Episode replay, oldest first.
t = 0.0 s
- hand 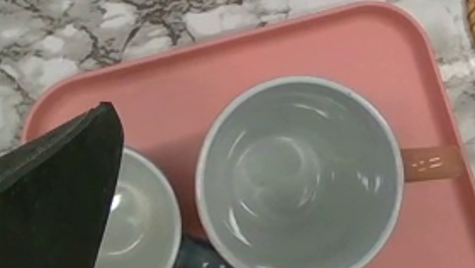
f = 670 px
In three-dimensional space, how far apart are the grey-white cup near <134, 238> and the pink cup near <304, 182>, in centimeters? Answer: 8.1
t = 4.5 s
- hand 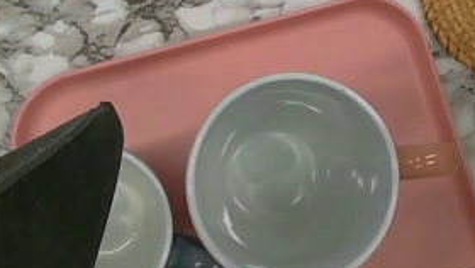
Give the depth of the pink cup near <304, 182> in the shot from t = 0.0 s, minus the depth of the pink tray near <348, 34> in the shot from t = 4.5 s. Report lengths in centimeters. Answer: -5.4
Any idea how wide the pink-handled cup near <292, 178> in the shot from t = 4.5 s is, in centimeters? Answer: 8.1
